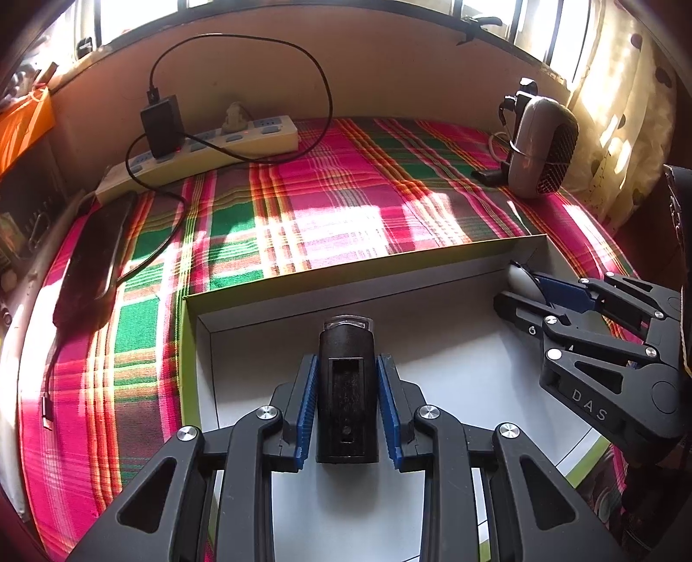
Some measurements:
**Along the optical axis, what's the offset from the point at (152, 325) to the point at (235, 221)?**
~56 millimetres.

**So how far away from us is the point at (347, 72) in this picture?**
~296 millimetres.

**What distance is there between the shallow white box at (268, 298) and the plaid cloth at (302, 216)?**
~94 millimetres.

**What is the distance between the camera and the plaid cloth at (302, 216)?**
~196 millimetres.

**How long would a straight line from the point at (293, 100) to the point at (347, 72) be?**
~92 millimetres.

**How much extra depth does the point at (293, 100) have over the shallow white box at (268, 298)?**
~189 millimetres.

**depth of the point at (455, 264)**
~150 millimetres.

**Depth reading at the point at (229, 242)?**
~176 millimetres.

